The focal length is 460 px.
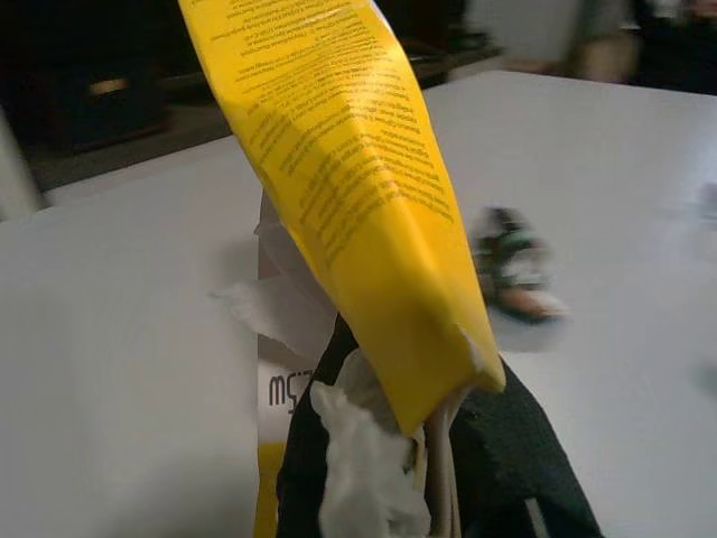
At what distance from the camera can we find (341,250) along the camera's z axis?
68 mm

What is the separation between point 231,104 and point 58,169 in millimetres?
889

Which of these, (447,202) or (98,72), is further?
(98,72)

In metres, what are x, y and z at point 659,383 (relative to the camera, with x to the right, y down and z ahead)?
(0.156, 0.061, 0.240)

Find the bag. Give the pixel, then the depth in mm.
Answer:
(347, 192), 71 mm

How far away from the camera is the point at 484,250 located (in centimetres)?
30.4

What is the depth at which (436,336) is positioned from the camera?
0.06 m

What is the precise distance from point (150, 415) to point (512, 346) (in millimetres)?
197

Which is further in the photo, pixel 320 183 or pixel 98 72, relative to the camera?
pixel 98 72

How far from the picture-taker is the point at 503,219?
31.2 cm

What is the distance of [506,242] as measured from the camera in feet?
0.95

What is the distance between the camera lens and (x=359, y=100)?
82mm

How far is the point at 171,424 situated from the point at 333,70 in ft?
0.65

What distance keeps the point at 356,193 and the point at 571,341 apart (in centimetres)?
23.8

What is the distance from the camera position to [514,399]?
6.7 cm

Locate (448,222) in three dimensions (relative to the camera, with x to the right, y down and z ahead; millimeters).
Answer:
(13, -7, 71)

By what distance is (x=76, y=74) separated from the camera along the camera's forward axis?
0.79 m

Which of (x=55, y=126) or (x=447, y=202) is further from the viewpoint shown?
(x=55, y=126)
